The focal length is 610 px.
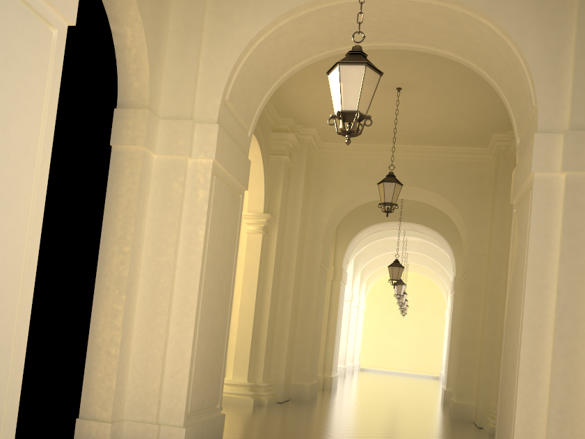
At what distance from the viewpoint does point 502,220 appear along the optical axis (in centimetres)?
1387

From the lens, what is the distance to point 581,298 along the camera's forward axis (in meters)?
6.15

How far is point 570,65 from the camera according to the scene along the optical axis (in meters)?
6.77

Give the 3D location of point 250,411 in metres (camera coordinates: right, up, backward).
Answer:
(-0.86, -3.86, -11.90)

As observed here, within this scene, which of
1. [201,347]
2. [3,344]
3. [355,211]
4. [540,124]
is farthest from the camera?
[355,211]

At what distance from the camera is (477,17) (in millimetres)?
7286

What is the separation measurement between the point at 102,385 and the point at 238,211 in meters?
3.02

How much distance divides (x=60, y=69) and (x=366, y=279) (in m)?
29.1

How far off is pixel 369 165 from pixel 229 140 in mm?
8409

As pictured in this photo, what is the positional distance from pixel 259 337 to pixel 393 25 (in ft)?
25.5

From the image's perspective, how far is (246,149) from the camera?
868 centimetres

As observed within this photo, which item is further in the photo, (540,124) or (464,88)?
(464,88)

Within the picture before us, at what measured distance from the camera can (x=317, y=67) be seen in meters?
11.8

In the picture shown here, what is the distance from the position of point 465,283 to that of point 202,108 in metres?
9.36

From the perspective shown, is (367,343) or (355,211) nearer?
(355,211)

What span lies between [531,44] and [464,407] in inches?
380

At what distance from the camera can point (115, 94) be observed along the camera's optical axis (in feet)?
23.8

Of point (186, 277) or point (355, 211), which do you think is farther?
point (355, 211)

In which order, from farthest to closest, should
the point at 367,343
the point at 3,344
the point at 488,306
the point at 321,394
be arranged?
the point at 367,343 > the point at 321,394 > the point at 488,306 > the point at 3,344

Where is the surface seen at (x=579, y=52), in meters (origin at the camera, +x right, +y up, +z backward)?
(3.00, 1.73, -6.68)

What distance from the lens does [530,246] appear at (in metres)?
6.45

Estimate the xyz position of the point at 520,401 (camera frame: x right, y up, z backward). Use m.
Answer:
(2.36, -1.87, -6.14)

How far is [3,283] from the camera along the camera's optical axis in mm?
3747
